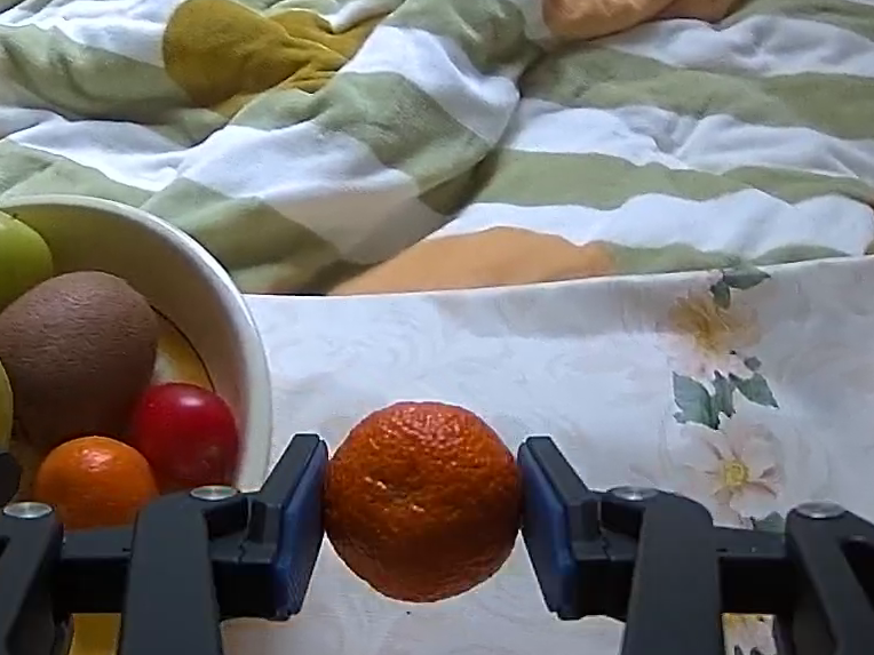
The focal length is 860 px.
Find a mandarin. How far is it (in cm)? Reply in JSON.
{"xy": [420, 514], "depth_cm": 11.7}
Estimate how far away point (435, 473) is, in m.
0.120
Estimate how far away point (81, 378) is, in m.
0.237
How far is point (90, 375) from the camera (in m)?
0.238
